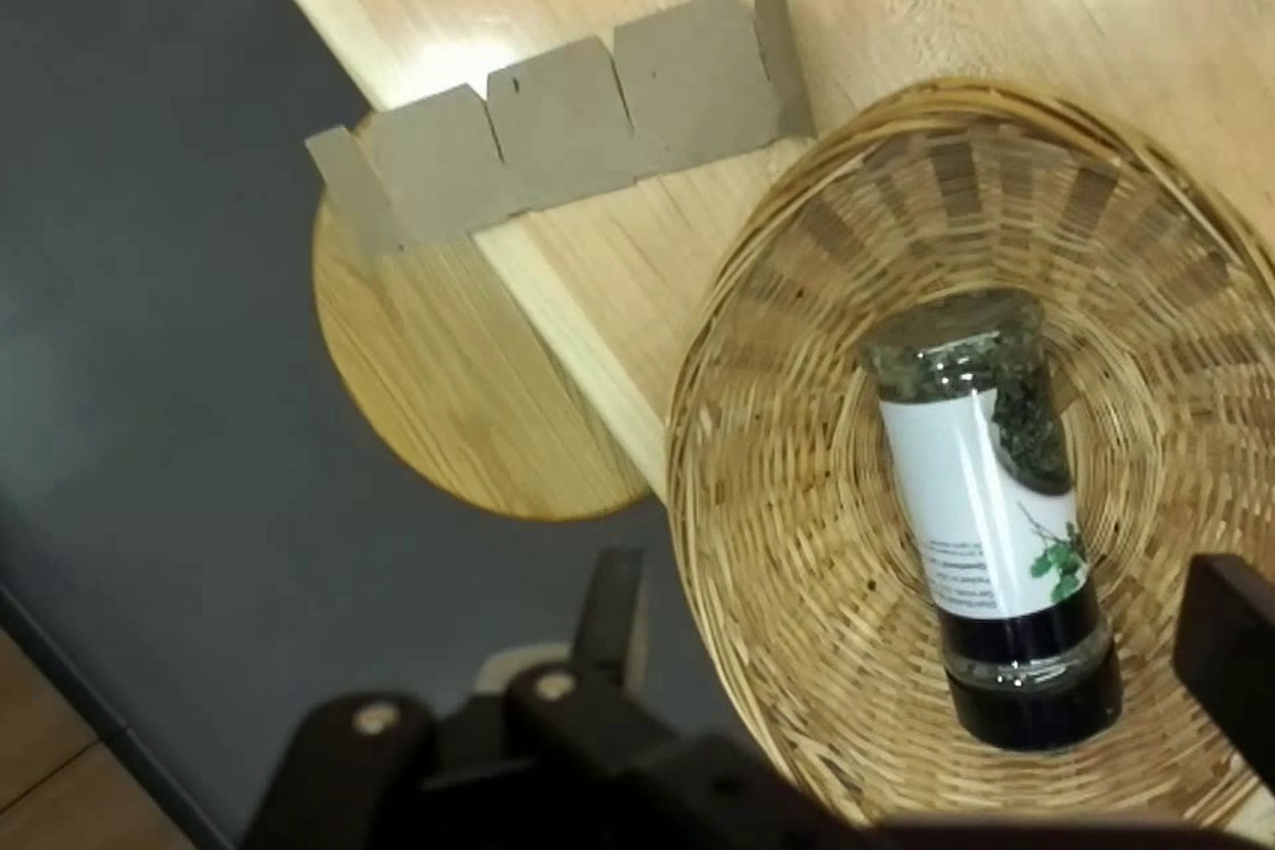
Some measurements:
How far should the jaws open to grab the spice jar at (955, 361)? 0.043m
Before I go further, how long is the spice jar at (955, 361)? 0.132m
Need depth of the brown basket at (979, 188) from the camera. 0.248m
